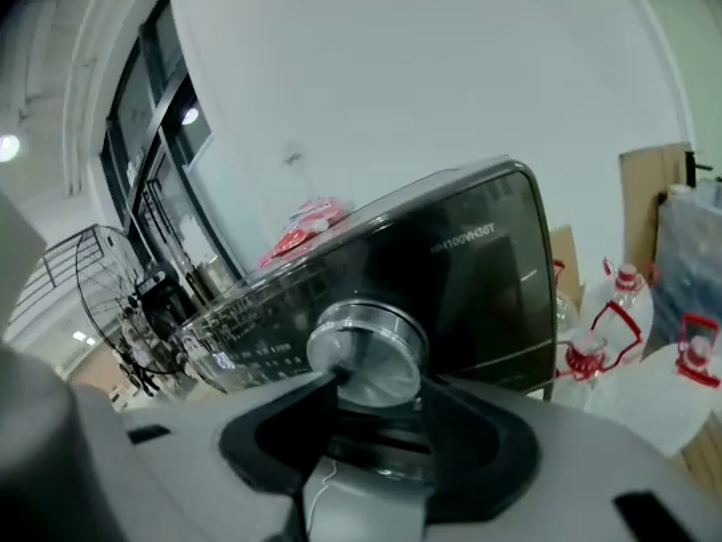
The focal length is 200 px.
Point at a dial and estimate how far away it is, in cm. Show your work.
Location: (366, 350)
Opposite edges: (309, 338), (423, 368)
Apparent span = sqrt((423 - 309)**2 + (368 - 338)**2) = 118 px
Real span ~ 5.6 cm
Distance from the camera = focal length * real span / apparent span = 200 * 5.6 / 118 = 9.5 cm
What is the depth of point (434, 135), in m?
0.64
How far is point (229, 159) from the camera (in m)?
0.83
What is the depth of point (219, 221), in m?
1.47
